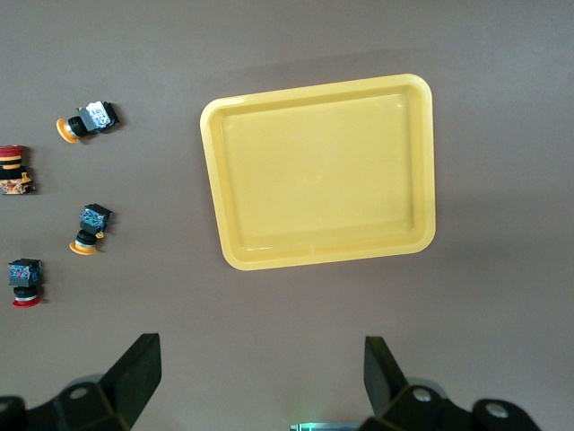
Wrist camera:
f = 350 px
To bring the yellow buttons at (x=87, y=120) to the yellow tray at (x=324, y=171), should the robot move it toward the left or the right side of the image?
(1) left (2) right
2
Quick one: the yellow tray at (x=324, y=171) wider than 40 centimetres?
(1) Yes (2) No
2
